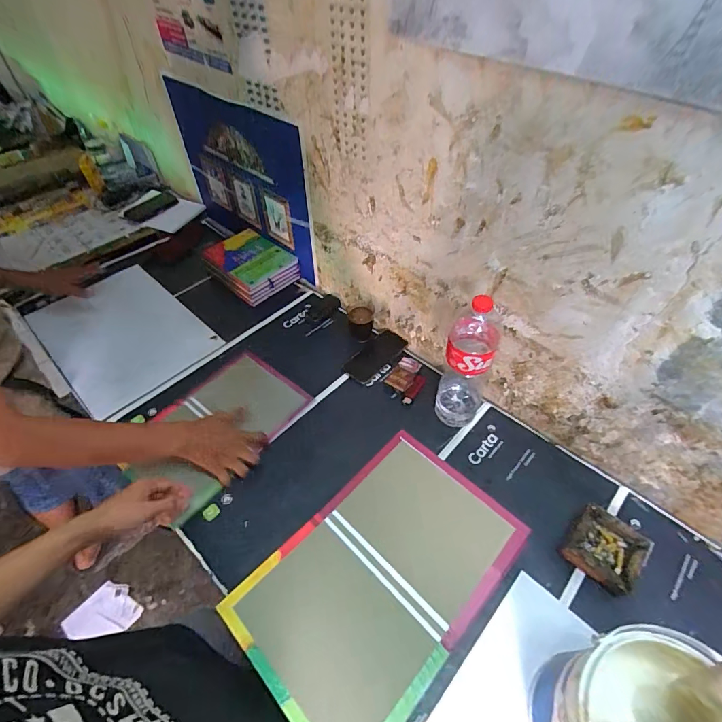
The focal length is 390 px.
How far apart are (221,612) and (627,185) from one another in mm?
753

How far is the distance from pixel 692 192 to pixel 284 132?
2.833 feet

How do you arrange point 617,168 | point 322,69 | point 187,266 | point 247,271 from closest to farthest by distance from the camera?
1. point 617,168
2. point 322,69
3. point 247,271
4. point 187,266

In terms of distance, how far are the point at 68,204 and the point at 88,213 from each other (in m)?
0.110

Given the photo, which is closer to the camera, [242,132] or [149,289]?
[242,132]

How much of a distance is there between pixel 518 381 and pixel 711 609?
0.459 meters

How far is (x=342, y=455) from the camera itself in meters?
0.815

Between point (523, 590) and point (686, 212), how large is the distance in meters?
0.598

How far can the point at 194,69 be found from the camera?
102.5 centimetres

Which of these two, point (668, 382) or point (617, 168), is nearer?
point (617, 168)

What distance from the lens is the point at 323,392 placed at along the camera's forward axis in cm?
90.4

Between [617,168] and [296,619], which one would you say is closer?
[617,168]

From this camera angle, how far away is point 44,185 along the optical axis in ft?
5.180

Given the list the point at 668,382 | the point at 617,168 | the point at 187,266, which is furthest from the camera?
the point at 187,266

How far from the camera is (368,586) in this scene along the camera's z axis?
0.731m

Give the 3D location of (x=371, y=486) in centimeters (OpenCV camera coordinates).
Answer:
(2.0, 23.7, 73.4)

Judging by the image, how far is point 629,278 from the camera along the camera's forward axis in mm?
554

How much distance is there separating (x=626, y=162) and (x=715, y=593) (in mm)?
682

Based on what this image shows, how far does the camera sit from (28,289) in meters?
0.994

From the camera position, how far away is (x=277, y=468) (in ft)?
2.602

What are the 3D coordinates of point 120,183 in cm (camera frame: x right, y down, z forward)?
(-97.9, -72.2, 158.1)

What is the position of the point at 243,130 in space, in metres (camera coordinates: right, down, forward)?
(-0.320, -0.626, 1.053)

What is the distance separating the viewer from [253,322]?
3.499 feet
